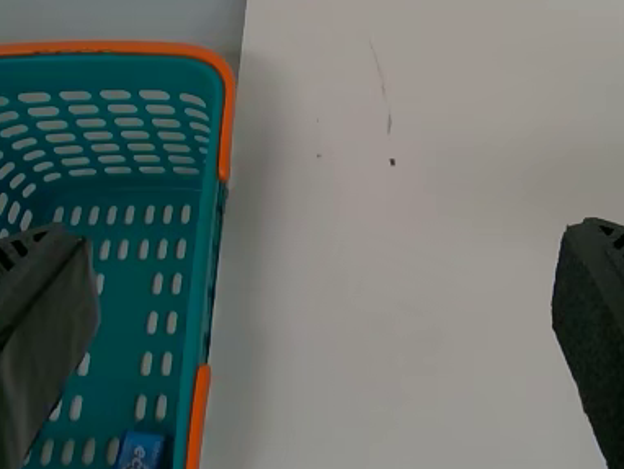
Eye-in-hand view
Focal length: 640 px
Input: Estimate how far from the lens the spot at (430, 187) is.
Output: 0.484 meters
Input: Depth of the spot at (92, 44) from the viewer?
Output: 0.510 meters
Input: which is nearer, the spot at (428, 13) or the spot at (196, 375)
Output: the spot at (196, 375)
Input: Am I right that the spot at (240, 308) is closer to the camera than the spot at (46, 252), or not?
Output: no
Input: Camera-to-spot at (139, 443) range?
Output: 0.543 meters
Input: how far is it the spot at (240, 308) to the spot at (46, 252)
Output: 0.358 meters
